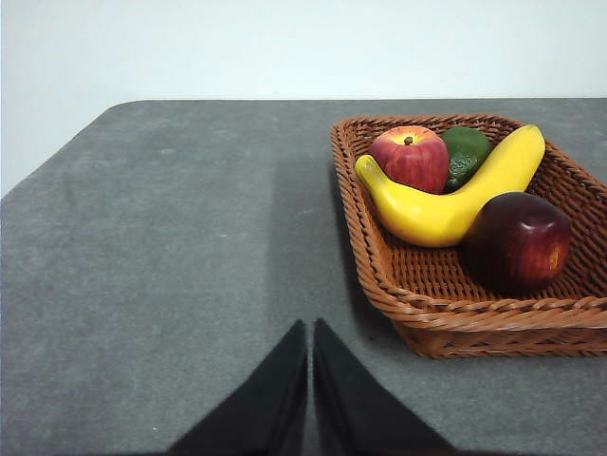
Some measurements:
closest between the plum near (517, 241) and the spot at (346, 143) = the plum near (517, 241)
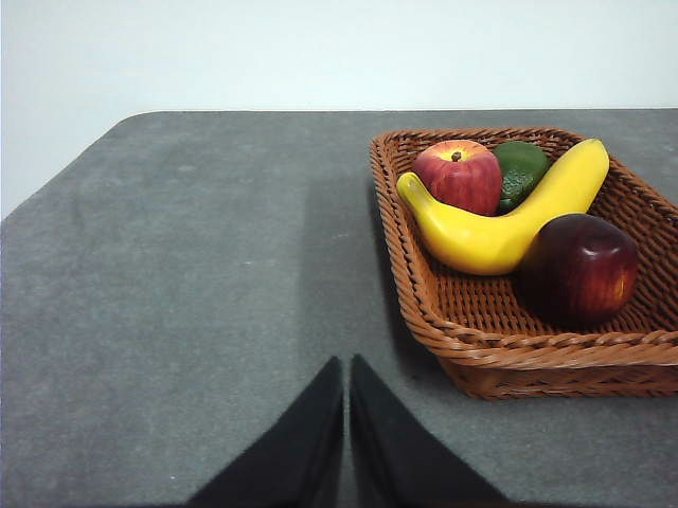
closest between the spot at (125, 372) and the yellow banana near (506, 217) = the spot at (125, 372)
